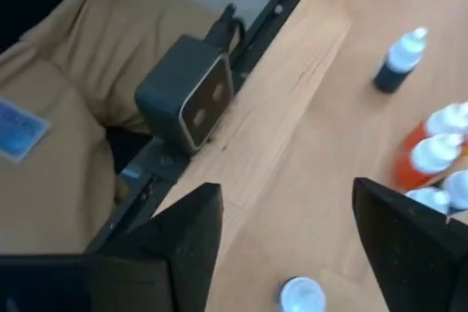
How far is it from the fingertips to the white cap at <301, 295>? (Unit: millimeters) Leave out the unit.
46

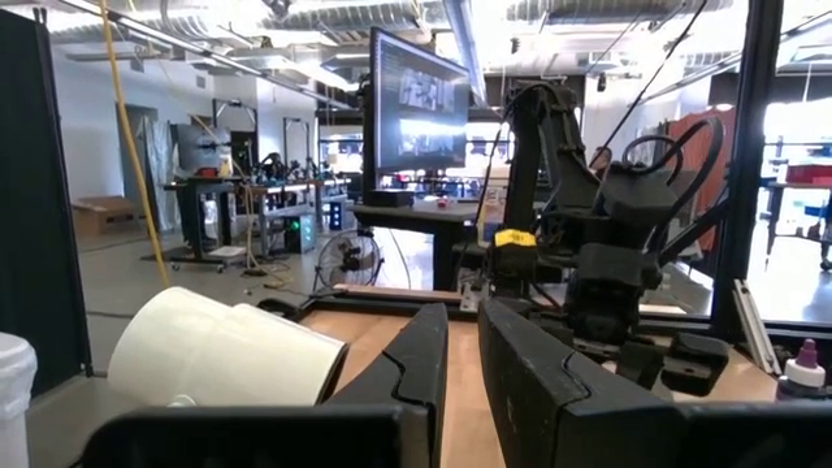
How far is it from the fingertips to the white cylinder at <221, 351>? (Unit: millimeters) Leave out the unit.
257

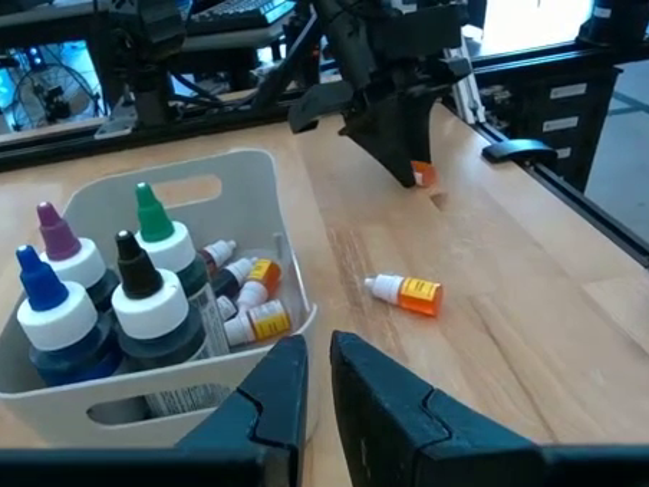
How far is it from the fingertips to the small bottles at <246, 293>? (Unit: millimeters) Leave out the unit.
188

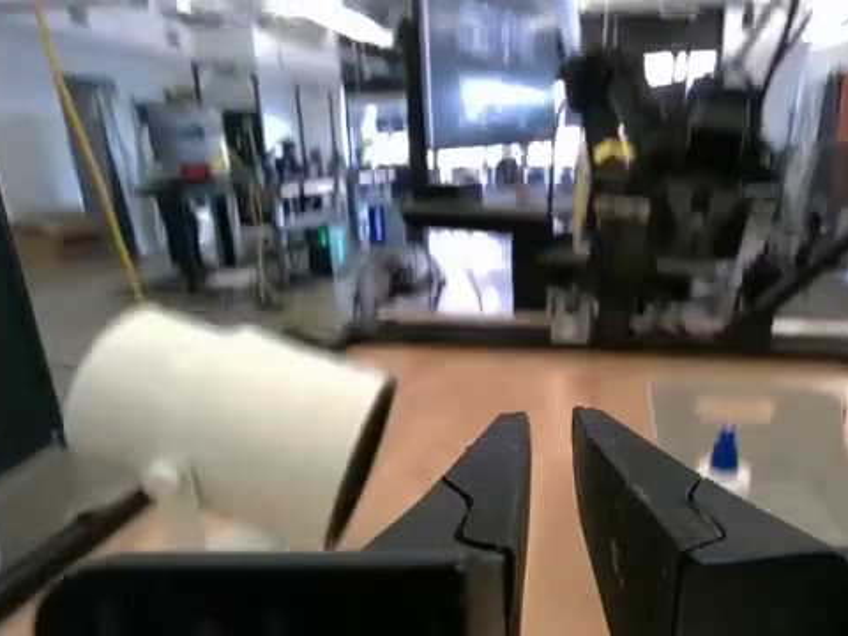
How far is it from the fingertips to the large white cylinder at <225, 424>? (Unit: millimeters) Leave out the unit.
238

